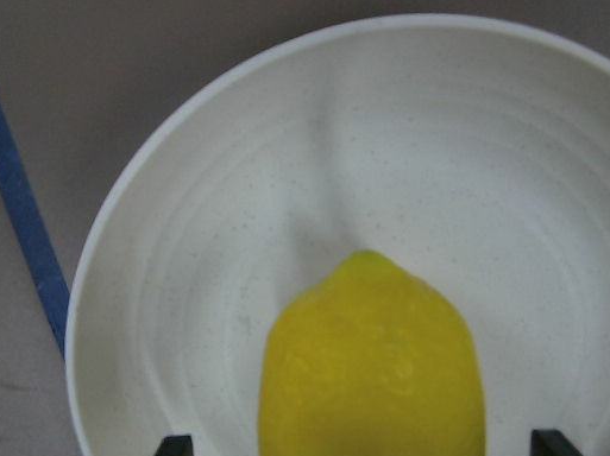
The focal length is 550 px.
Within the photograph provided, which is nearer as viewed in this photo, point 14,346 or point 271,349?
point 271,349

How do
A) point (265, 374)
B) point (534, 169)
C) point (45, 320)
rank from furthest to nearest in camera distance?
point (45, 320)
point (534, 169)
point (265, 374)

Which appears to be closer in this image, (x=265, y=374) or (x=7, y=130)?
(x=265, y=374)

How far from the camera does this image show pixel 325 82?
0.494 feet

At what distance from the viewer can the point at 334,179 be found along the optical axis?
6.57 inches

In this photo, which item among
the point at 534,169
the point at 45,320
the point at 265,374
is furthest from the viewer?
the point at 45,320

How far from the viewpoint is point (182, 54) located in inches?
6.53

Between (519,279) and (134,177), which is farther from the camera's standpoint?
(519,279)

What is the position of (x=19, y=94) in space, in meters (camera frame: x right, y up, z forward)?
(-0.086, 0.040, 0.170)

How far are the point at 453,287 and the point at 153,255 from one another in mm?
92

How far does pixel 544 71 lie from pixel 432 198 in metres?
0.046

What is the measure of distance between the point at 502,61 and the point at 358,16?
0.044 metres

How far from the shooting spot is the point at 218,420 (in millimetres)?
184

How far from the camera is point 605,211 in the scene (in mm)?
163

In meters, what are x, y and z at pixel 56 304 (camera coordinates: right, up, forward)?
(-0.082, -0.025, 0.183)

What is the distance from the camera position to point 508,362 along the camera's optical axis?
0.177 m

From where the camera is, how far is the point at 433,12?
0.530 feet

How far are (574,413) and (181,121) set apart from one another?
0.153 metres

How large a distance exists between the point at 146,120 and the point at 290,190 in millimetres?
49

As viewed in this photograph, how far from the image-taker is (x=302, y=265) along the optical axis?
17.3 cm

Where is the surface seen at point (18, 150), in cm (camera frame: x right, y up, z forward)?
(-8.8, 2.4, 17.3)

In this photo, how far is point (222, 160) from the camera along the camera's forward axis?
0.523ft
